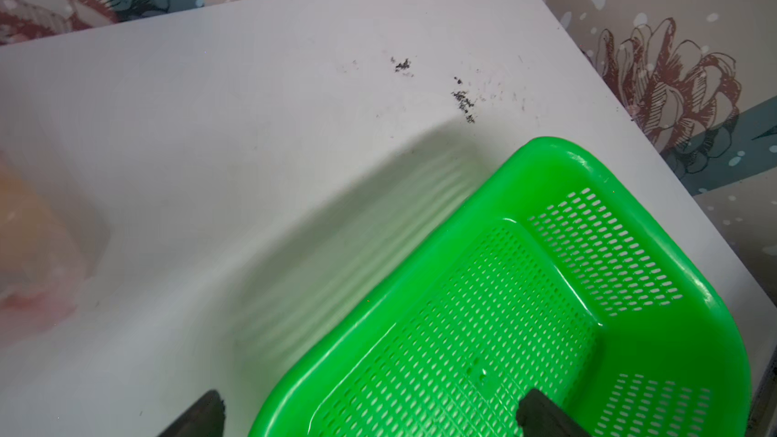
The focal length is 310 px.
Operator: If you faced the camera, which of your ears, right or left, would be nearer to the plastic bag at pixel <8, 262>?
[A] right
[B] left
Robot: A
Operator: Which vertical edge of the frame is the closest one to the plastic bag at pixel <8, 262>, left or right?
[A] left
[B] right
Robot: A
